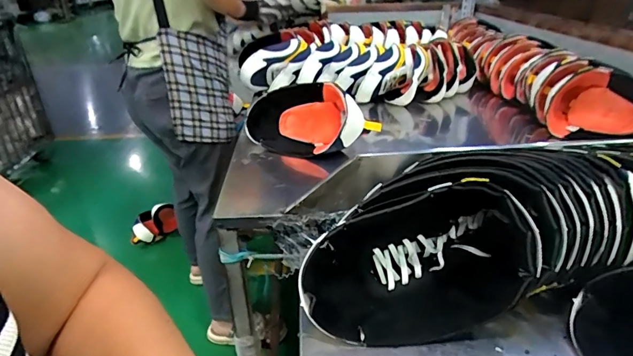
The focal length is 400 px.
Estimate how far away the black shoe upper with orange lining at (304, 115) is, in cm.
77.2
